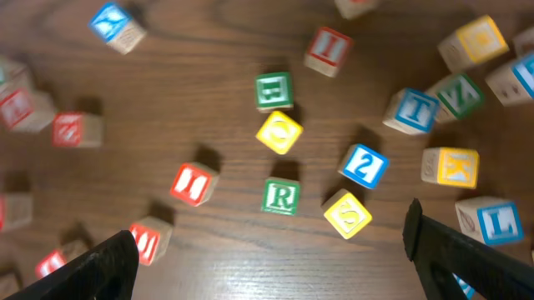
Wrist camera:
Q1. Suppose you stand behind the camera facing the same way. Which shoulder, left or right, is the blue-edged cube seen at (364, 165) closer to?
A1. right

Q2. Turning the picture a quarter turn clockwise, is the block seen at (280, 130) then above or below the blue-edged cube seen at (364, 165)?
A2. above

